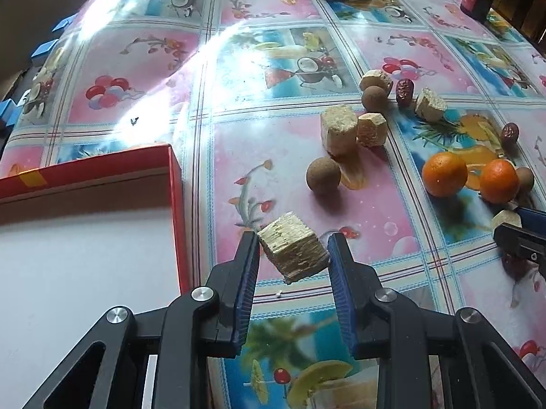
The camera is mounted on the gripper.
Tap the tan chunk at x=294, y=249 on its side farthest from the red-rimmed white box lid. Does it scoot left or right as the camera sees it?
left
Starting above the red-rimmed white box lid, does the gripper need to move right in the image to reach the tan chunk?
yes
